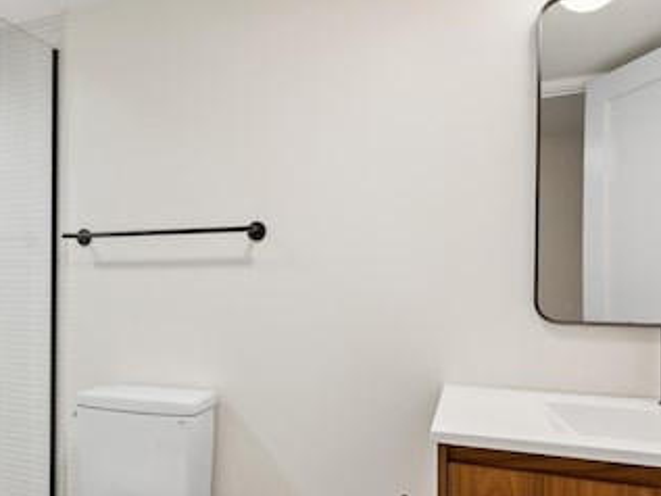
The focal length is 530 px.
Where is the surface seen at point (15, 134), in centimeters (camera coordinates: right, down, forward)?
(-114, -41, 178)

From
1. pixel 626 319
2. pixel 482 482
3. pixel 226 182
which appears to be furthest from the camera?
pixel 226 182

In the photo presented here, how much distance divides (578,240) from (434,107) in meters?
0.49

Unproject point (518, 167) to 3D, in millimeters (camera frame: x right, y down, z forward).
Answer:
(451, -195, 1447)

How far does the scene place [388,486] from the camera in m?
1.47

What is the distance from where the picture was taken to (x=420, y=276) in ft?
4.86

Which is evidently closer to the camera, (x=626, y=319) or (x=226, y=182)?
(x=626, y=319)

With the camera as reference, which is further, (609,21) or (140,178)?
(140,178)

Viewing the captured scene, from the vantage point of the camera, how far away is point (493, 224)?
1.45 metres

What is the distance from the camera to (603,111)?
1.42m

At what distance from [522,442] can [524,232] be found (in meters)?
0.60

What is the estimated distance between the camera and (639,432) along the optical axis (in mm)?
1252

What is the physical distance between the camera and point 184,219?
166 cm

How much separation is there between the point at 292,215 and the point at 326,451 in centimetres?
69

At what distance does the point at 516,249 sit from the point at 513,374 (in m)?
0.31

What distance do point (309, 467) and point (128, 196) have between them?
104 cm

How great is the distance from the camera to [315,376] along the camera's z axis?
60.5 inches

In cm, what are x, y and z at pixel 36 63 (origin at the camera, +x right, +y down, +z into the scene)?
(-108, -67, 183)

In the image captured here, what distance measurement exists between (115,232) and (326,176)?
0.74 m

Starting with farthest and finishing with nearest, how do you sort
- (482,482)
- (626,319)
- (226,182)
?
1. (226,182)
2. (626,319)
3. (482,482)

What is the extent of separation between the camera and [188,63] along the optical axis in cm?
169

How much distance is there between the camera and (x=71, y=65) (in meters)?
1.81

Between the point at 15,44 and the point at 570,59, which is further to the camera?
the point at 15,44
